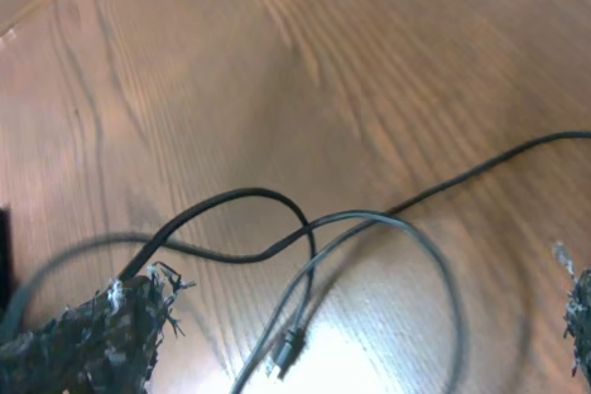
For the next grasp on the small plug at (289, 347), shift left or shift right?

left

How far ahead of the fingertips is the small plug at (289, 347), measured along the gripper's pointing direction?

5.3 inches

In the gripper's own frame, where vertically is the small plug at (289, 347) compared with the gripper's line of pointing?

down: 6.5 inches

